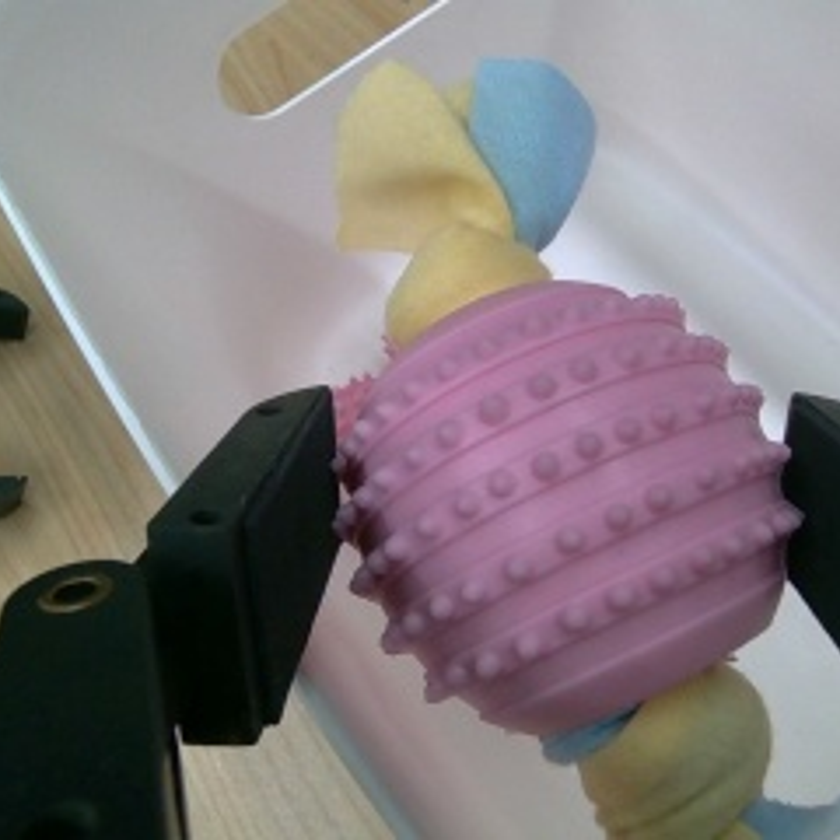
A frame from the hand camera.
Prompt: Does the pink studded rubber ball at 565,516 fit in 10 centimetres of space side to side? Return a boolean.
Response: True

